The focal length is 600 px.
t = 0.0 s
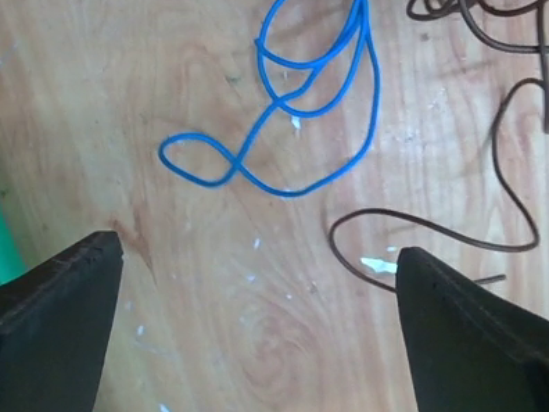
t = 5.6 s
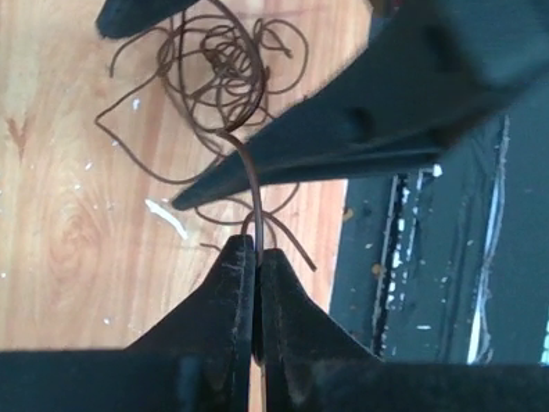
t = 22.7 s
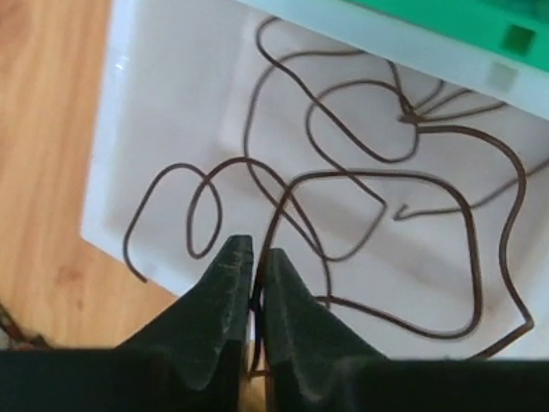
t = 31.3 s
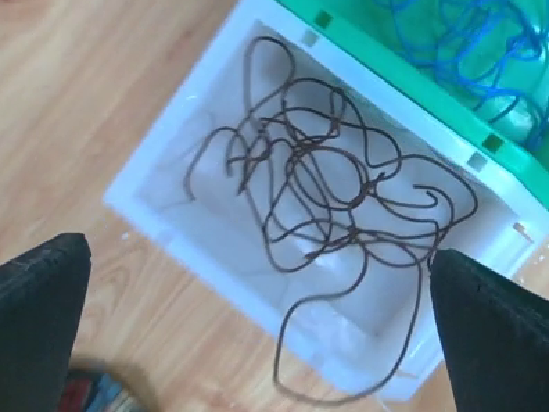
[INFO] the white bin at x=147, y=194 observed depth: 0.286 m.
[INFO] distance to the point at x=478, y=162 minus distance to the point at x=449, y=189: -0.075 m.
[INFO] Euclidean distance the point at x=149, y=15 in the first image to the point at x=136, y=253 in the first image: 0.082 m.
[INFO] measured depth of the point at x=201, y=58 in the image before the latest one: 0.237 m.
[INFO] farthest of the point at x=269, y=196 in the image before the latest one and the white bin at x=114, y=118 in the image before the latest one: The point at x=269, y=196 in the image before the latest one.
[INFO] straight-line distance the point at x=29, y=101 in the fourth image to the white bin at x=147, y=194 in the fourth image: 0.132 m.
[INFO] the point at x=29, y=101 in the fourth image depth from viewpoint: 0.362 m.
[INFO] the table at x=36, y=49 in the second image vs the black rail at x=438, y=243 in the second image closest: The table.
